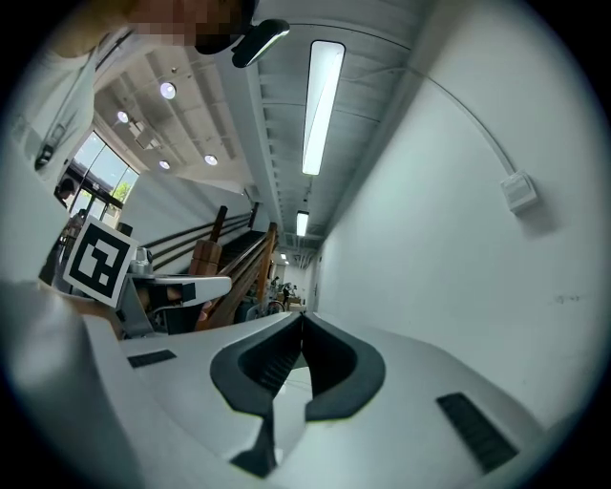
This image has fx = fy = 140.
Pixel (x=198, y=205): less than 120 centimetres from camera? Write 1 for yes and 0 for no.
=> 0
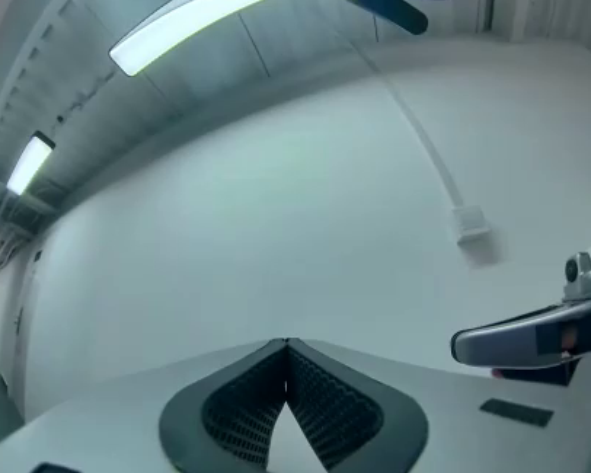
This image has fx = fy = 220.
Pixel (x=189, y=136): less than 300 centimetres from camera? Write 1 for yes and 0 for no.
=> 1
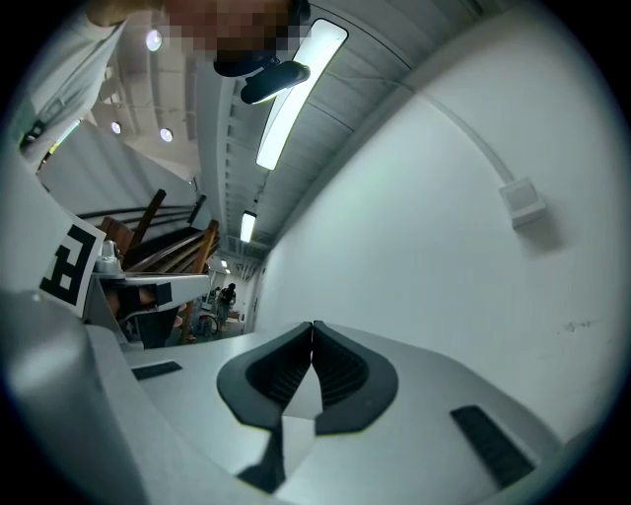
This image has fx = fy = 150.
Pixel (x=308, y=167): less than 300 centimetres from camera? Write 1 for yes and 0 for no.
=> 1
